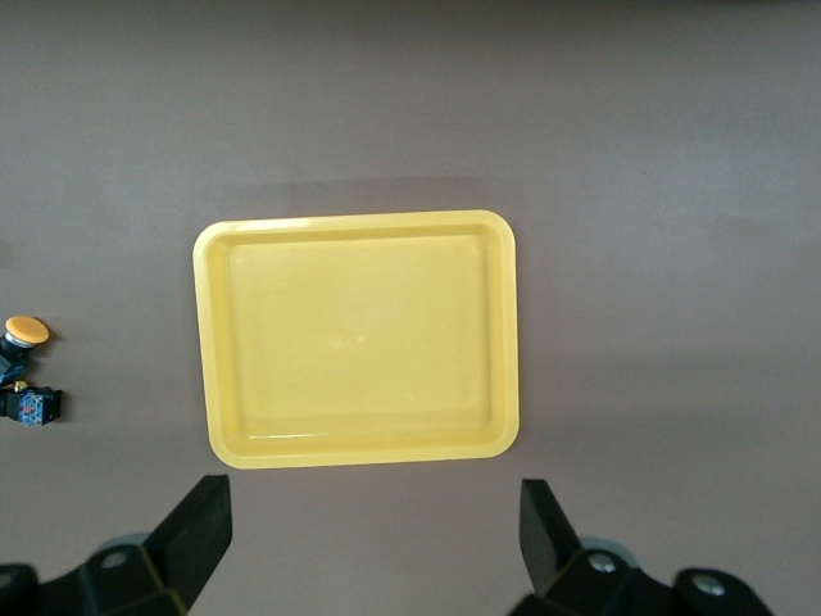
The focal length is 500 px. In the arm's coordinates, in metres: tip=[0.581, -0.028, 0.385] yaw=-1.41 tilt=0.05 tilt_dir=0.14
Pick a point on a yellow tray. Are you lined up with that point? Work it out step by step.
Yellow tray: pixel (357, 334)
Spot straight below the gripper: (400, 341)
Gap right in the picture ~ -0.047 m
Gap up in the picture ~ 0.008 m
Picture right, in the arm's axes = (cos(yaw), sin(yaw)) = (cos(-1.41), sin(-1.41)) = (0.160, -0.987)
Picture up, in the arm's axes = (-sin(yaw), cos(yaw)) = (0.987, 0.160)
Move = gap right * picture right + gap up * picture up = -0.047 * (0.160, -0.987) + 0.008 * (0.987, 0.160) = (0.000, 0.048) m
Goal = tip + move = (0.581, -0.028) + (0.000, 0.048) = (0.581, 0.020) m
Length of the move = sqrt(0.000**2 + 0.048**2) = 0.048 m
Lined up (within 0.02 m)? 0.048 >= 0.02, so no
